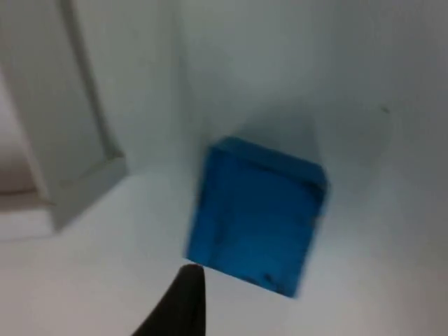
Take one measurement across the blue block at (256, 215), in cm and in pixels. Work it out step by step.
Physical span ≈ 4.7 cm
Endpoints: (199, 198), (313, 233)
Apparent span = √((313 - 199)² + (233 - 198)²) = 119 px
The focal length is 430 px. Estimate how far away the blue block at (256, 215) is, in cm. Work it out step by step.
Distance from the camera = focal length · physical span / apparent span = 430 · 4.7 / 119 = 17.0 cm
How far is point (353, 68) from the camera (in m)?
0.20
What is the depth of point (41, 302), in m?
0.26
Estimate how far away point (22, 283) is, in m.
0.26
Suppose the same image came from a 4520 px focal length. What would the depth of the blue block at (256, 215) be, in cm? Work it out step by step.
Distance from the camera = focal length · physical span / apparent span = 4520 · 4.7 / 119 = 178.5 cm
